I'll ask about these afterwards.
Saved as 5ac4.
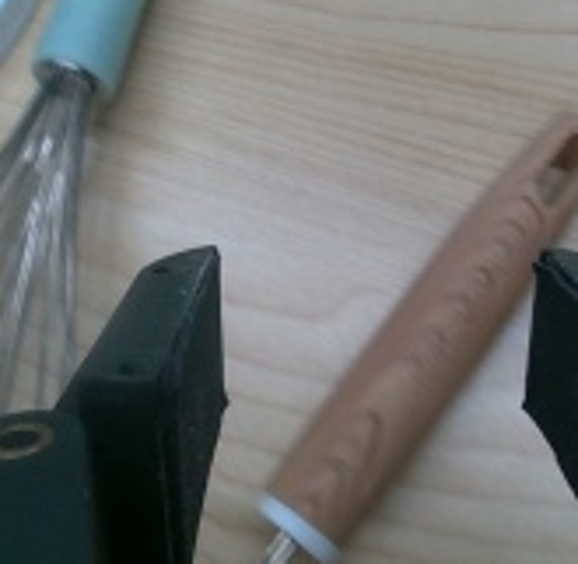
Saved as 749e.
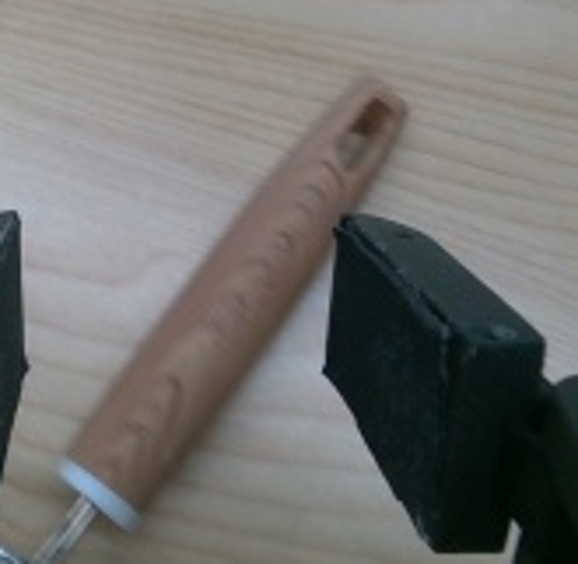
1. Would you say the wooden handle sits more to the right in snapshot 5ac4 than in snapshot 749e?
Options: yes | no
yes
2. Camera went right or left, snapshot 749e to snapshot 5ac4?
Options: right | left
left
